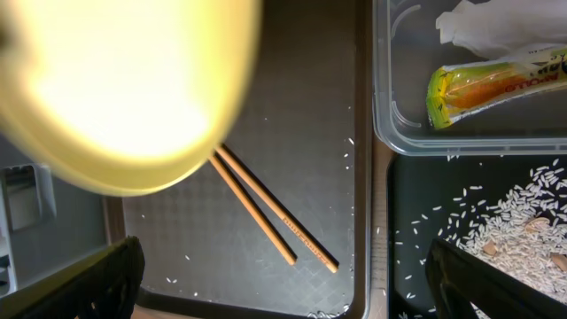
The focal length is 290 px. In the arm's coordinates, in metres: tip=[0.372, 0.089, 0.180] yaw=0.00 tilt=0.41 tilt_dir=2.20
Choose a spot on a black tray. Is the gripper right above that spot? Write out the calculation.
Black tray: at (428, 180)
Going straight down, the gripper lands at: (331, 176)
Gap right in the image ≈ 0.085 m
Gap up in the image ≈ 0.000 m
Image right, in the arm's axes = (cos(yaw), sin(yaw)) = (cos(0.00), sin(0.00)) = (1.000, 0.000)
Image up, in the arm's axes = (-sin(yaw), cos(yaw)) = (0.000, 1.000)
Move = gap right · image right + gap up · image up = 0.085 · (1.000, 0.000) + 0.000 · (0.000, 1.000) = (0.085, 0.000) m
Target = tip + move = (0.372, 0.089) + (0.085, 0.000) = (0.457, 0.089) m
Length of the move = √(0.085² + 0.000²) = 0.085 m
Lined up (within 0.02 m)? 0.085 ≥ 0.02, so no
